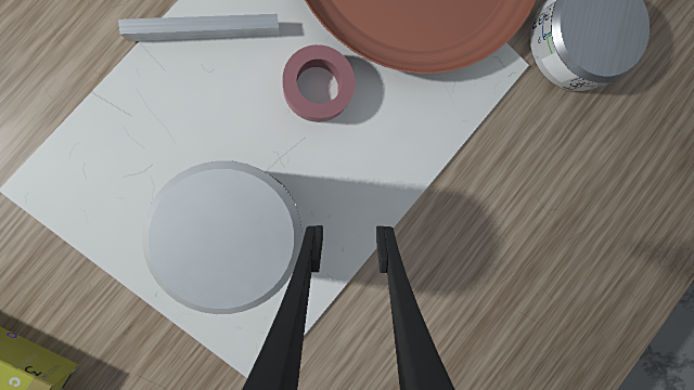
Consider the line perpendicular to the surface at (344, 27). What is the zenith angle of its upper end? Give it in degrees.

23°

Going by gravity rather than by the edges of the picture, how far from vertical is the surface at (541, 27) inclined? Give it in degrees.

0°

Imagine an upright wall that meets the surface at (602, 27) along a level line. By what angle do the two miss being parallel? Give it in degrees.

90°

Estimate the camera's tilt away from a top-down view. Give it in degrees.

9°

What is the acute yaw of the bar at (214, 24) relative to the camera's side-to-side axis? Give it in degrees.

6°

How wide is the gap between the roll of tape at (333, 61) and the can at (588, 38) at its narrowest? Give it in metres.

0.15 metres

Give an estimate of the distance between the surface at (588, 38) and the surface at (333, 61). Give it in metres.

0.19 metres

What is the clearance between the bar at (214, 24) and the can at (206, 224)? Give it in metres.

0.10 metres

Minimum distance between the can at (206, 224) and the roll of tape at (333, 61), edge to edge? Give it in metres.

0.05 metres

